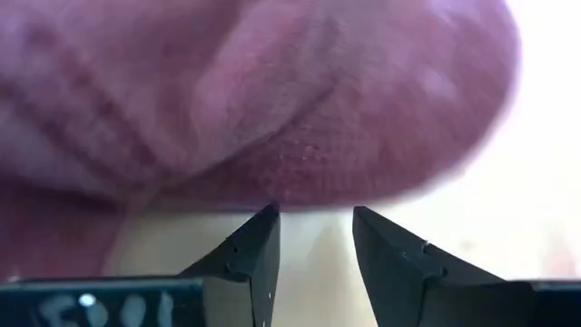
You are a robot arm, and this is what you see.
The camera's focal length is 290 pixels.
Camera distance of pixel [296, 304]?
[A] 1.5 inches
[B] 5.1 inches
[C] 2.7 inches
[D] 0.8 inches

[B] 5.1 inches

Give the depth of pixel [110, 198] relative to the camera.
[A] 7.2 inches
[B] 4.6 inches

[B] 4.6 inches

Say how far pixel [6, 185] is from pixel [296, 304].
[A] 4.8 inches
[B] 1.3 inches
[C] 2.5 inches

[A] 4.8 inches

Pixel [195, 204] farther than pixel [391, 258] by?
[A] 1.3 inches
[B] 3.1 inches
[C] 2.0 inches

[C] 2.0 inches

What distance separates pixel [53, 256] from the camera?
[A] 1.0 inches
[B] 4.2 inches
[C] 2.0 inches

[B] 4.2 inches

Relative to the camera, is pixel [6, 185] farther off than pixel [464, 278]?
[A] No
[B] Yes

[B] Yes

